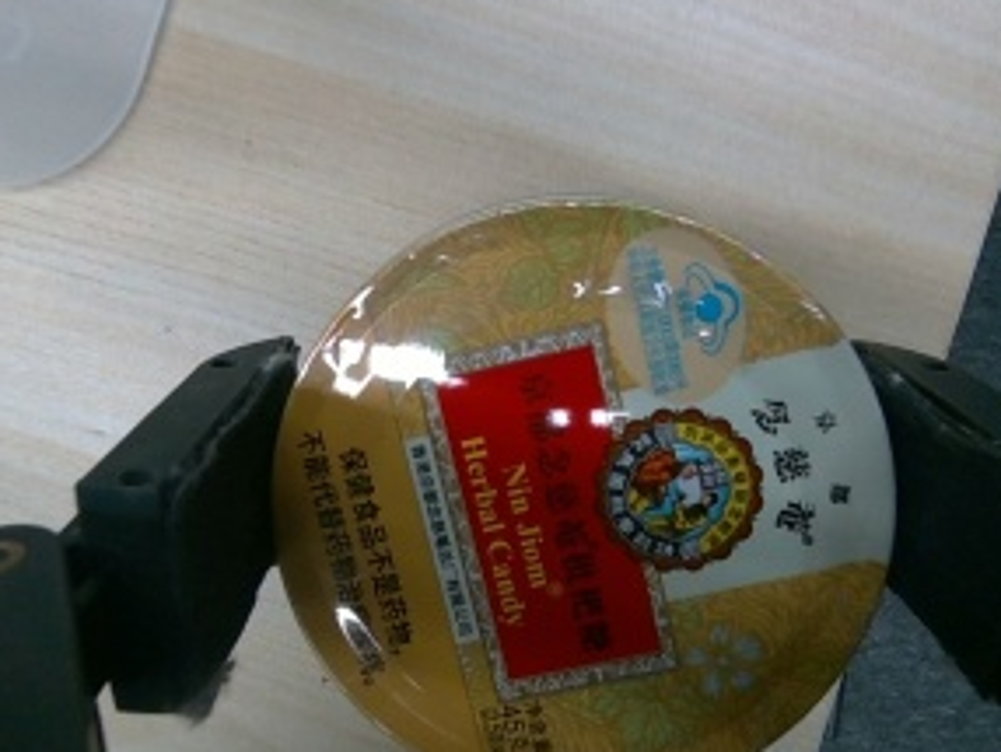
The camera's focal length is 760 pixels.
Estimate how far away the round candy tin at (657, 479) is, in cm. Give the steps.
Real span ≈ 6.1 cm
Opposite edges: (278, 479), (890, 479)
Span in the image = 890 − 278 = 612 px
Distance from the camera = focal length × real span / span in the image = 760 × 6.1 / 612 = 7.6 cm
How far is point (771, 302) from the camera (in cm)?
7.5
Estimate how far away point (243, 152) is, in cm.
14.1
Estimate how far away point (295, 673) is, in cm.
14.5
